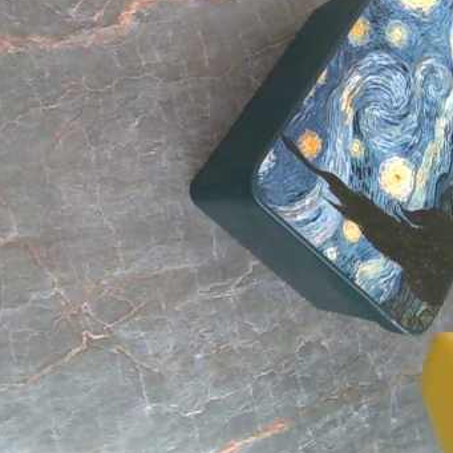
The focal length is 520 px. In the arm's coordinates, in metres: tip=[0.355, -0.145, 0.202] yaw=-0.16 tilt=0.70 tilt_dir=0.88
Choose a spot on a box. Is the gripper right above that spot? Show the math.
Box: pixel (381, 142)
Spot straight below the gripper: (27, 277)
Gap right in the image ≈ 0.164 m
Gap up in the image ≈ 0.066 m
Image right, in the arm's axes = (cos(yaw), sin(yaw)) = (cos(-0.16), sin(-0.16)) = (0.987, -0.159)
Image up, in the arm's axes = (-sin(yaw), cos(yaw)) = (0.159, 0.987)
Move = gap right * image right + gap up * image up = 0.164 * (0.987, -0.159) + 0.066 * (0.159, 0.987) = (0.172, 0.039) m
Goal = tip + move = (0.355, -0.145) + (0.172, 0.039) = (0.527, -0.106) m
Length of the move = sqrt(0.172^2 + 0.039^2) = 0.176 m
Lined up (within 0.02 m)? 0.176 >= 0.02, so no
